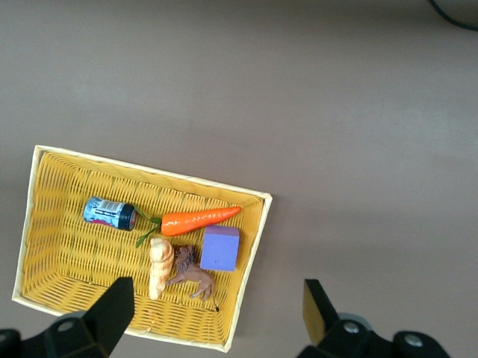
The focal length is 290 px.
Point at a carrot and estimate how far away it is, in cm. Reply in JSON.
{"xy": [197, 218], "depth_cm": 51.2}
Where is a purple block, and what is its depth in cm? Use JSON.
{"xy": [220, 248], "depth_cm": 48.7}
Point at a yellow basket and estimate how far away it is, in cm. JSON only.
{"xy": [179, 318], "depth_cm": 53.5}
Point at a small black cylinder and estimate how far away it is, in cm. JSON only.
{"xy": [110, 213], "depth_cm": 49.0}
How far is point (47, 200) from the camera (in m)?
0.499
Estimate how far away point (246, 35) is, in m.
0.509
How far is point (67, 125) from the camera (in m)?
0.523
